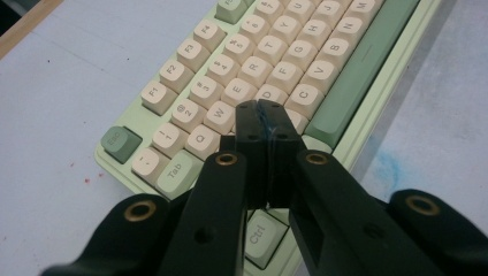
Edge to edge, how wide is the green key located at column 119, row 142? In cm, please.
1.9 cm
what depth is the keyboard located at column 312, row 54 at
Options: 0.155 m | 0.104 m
0.155 m
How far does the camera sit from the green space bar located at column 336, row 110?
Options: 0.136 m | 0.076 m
0.136 m
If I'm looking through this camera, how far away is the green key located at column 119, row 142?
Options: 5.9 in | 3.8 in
5.9 in
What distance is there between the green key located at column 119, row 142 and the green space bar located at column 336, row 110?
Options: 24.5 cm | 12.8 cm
12.8 cm
